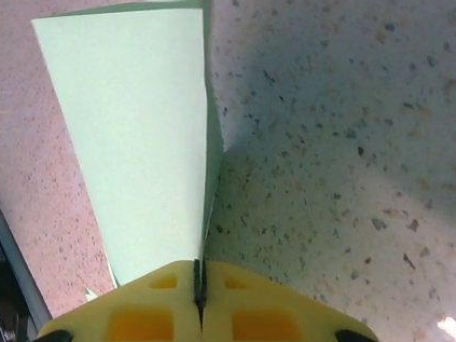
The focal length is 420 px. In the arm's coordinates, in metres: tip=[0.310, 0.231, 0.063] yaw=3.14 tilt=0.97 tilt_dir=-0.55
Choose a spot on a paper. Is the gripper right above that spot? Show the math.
Paper: at (128, 68)
Where the gripper would land: (346, 238)
Error right in the picture ≈ -0.029 m
Error up in the picture ≈ 0.050 m
Picture right, in the arm's axes = (cos(yaw), sin(yaw)) = (cos(3.14), sin(3.14)) = (-1.000, 0.002)
Picture up, in the arm's axes = (-sin(yaw), cos(yaw)) = (-0.002, -1.000)
Move = error right * picture right + error up * picture up = -0.029 * (-1.000, 0.002) + 0.050 * (-0.002, -1.000) = (0.029, -0.050) m
Target = tip + move = (0.310, 0.231) + (0.029, -0.050) = (0.339, 0.181) m
Length of the move = sqrt(0.029^2 + (-0.050)^2) = 0.058 m
Lined up (within 0.02 m)? 0.058 >= 0.02, so no
